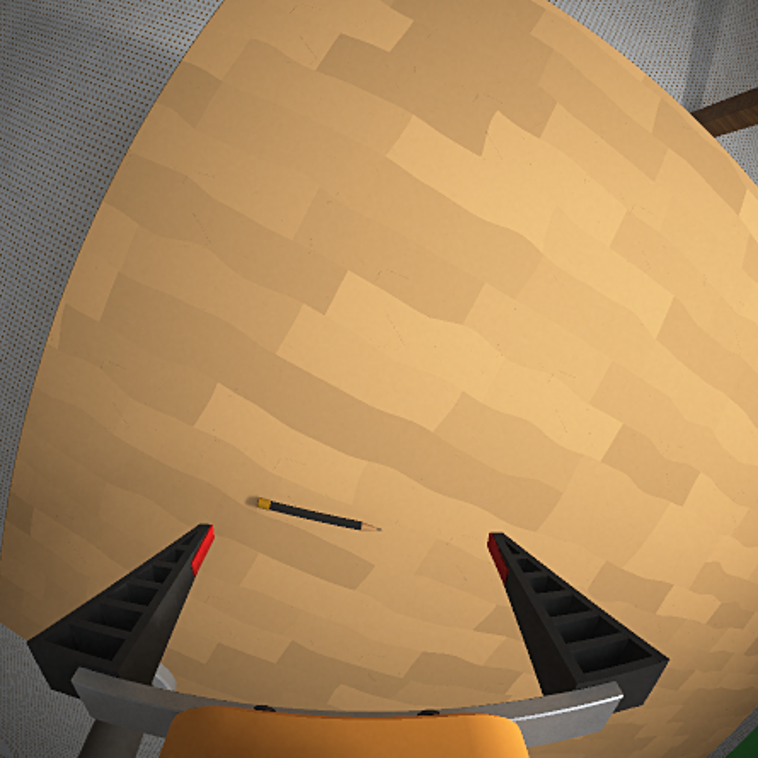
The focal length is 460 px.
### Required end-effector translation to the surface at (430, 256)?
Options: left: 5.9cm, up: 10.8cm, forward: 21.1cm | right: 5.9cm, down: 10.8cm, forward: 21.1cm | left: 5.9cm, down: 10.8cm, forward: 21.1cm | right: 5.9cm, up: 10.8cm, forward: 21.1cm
right: 5.9cm, up: 10.8cm, forward: 21.1cm

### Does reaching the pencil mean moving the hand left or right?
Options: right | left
left

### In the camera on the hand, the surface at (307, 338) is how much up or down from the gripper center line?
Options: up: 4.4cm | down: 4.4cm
up: 4.4cm

